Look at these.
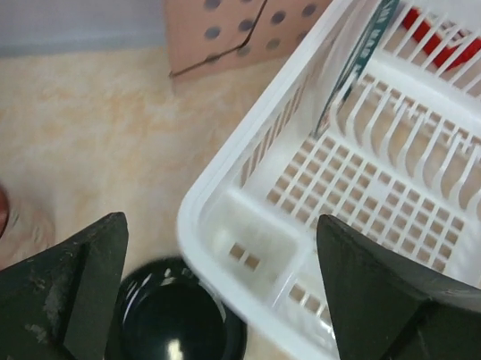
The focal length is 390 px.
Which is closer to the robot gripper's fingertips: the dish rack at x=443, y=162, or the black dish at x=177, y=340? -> black dish
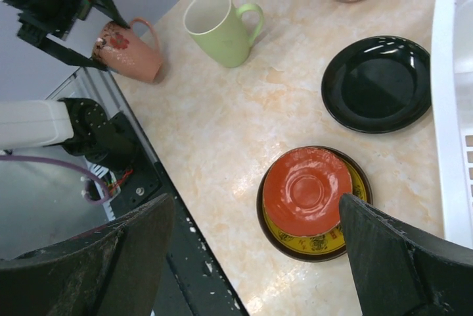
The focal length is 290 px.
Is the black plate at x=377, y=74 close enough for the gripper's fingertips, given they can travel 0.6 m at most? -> yep
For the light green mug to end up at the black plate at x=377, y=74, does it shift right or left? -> right
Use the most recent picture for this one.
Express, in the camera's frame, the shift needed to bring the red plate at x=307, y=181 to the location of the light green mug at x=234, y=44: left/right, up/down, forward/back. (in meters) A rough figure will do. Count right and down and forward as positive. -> -0.11, -0.21, 0.07
